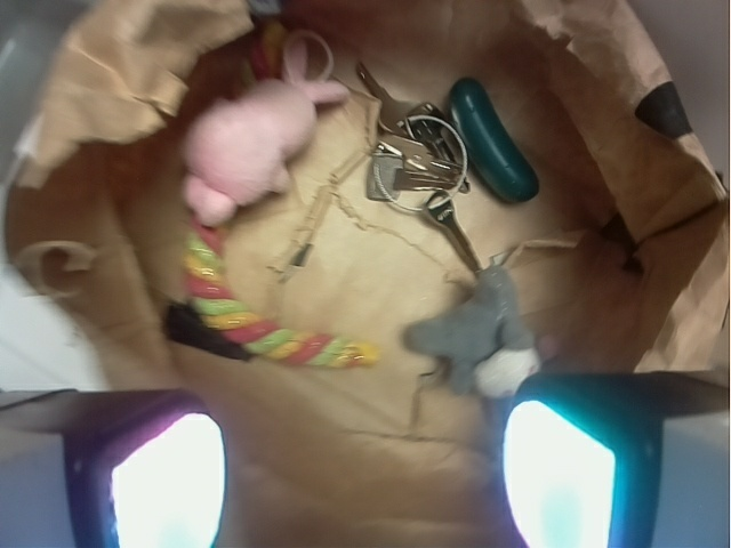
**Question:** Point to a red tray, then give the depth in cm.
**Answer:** I can't answer that: there isn't a red tray in the photo.

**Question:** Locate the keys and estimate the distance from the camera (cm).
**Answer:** (414, 160), 20.8 centimeters

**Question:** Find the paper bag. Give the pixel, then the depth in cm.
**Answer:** (115, 69), 10.8 centimeters

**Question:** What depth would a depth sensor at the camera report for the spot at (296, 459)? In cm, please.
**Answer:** The depth is 21.0 centimeters.

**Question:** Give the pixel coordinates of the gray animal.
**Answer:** (479, 333)

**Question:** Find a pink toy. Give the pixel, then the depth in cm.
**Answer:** (246, 142), 15.7 centimeters

